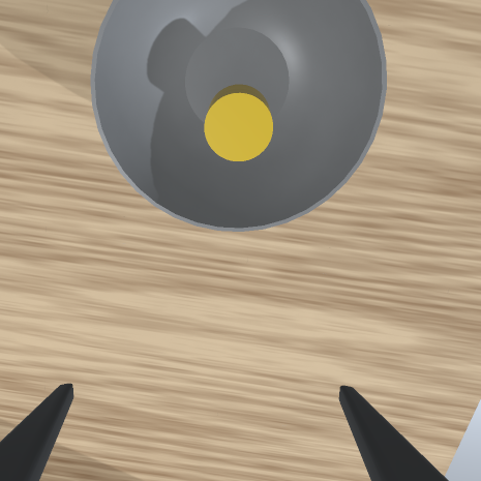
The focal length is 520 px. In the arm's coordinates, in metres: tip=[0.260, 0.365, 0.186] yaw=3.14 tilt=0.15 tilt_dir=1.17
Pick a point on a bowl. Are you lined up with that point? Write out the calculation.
Bowl: at (219, 49)
Where the gripper would land: (229, 133)
Offset right in the picture ≈ -0.010 m
Offset up in the picture ≈ 0.054 m
Picture right, in the arm's axes = (cos(yaw), sin(yaw)) = (cos(3.14), sin(3.14)) = (-1.000, 0.002)
Picture up, in the arm's axes = (-sin(yaw), cos(yaw)) = (-0.002, -1.000)
Move = offset right × picture right + offset up × picture up = -0.010 × (-1.000, 0.002) + 0.054 × (-0.002, -1.000) = (0.010, -0.054) m
New position = tip + move = (0.260, 0.365) + (0.010, -0.054) = (0.270, 0.311) m
Distance to move = √(0.010² + (-0.054)²) = 0.055 m
Lined up (within 0.02 m)? 0.055 ≥ 0.02, so no
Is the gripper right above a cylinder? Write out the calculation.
Cylinder: at (238, 123)
Where the gripper would land: (229, 133)
Offset right in the picture ≈ 0.006 m
Offset up in the picture ≈ 0.007 m
Picture right, in the arm's axes = (cos(yaw), sin(yaw)) = (cos(3.14), sin(3.14)) = (-1.000, 0.002)
Picture up, in the arm's axes = (-sin(yaw), cos(yaw)) = (-0.002, -1.000)
Move = offset right × picture right + offset up × picture up = 0.006 × (-1.000, 0.002) + 0.007 × (-0.002, -1.000) = (-0.006, -0.007) m
New position = tip + move = (0.260, 0.365) + (-0.006, -0.007) = (0.254, 0.358) m
Distance to move = √((-0.006)² + (-0.007)²) = 0.009 m
Lined up (within 0.02 m)? 0.009 < 0.02, so yes
